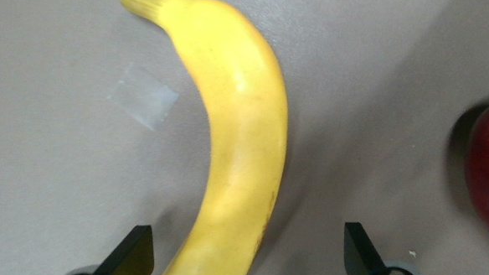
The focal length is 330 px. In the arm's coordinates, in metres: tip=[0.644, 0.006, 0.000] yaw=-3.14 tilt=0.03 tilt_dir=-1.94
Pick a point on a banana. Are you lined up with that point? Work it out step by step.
Banana: pixel (228, 58)
Where the gripper would land: (250, 231)
Offset right in the image ≈ -0.007 m
Offset up in the image ≈ 0.085 m
Image right, in the arm's axes = (cos(yaw), sin(yaw)) = (cos(-3.14), sin(-3.14)) = (-1.000, -0.002)
Image up, in the arm's axes = (-sin(yaw), cos(yaw)) = (0.002, -1.000)
Move = offset right × image right + offset up × image up = -0.007 × (-1.000, -0.002) + 0.085 × (0.002, -1.000) = (0.007, -0.085) m
New position = tip + move = (0.644, 0.006) + (0.007, -0.085) = (0.651, -0.079) m
Length of the move = √(0.007² + (-0.085)²) = 0.085 m
Lined up (within 0.02 m)? 0.085 ≥ 0.02, so no
